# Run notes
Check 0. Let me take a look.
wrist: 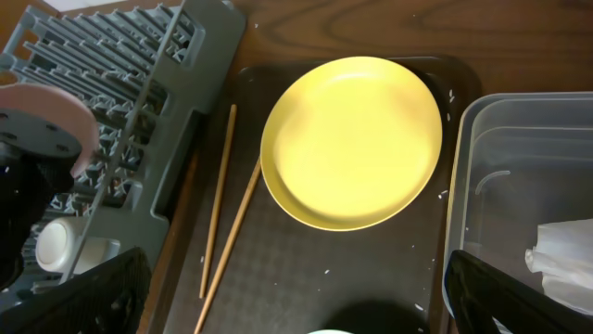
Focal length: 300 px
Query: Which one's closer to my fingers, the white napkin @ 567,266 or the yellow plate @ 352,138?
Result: white napkin
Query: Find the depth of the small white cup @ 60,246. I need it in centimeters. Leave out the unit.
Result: 31.3
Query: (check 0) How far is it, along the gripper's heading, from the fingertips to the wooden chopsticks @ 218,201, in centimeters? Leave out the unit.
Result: 24.2
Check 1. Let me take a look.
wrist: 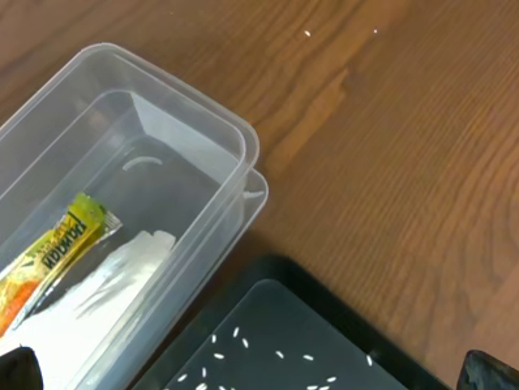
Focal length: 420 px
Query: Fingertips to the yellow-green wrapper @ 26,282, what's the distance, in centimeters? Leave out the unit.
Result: 24.7
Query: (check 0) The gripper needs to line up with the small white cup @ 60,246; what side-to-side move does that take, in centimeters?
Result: left: 24.7
